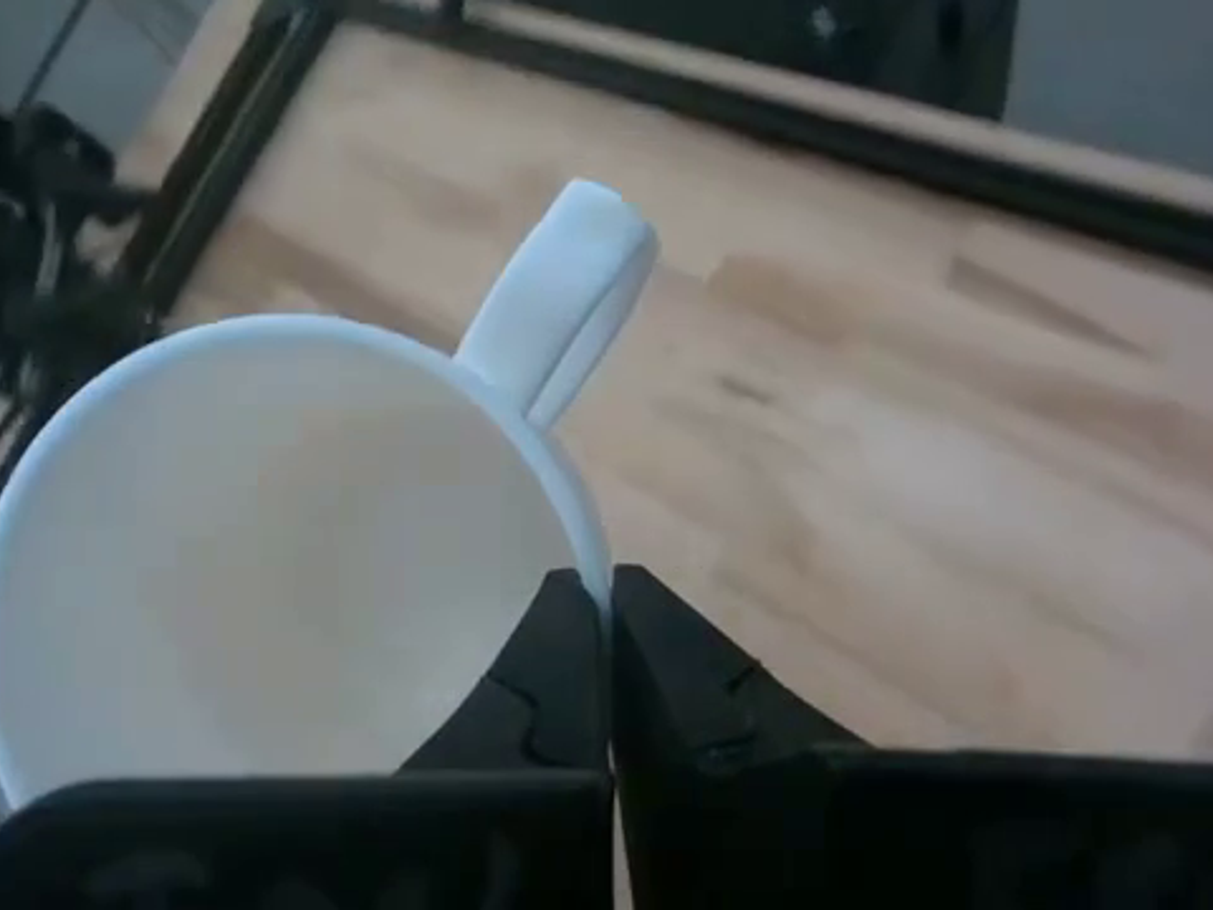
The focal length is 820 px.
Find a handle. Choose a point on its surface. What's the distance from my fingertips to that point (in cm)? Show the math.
Where the fingertips would meet: pixel (583, 597), depth ≈ 10.9 cm
Handle: pixel (554, 299), depth ≈ 11.7 cm
Forward = object depth - fingertip depth = 11.7 - 10.9 = 0.8 cm
Right of the fingertips ≈ -0.3 cm
Down from the fingertips ≈ -4.1 cm
Distance = √(forward² + right² + down²) = √(0.8² + (-0.3)² + (-4.1)²) = 4.2 cm
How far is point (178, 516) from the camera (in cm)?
13.3
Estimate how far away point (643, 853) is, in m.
0.078
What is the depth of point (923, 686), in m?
0.413
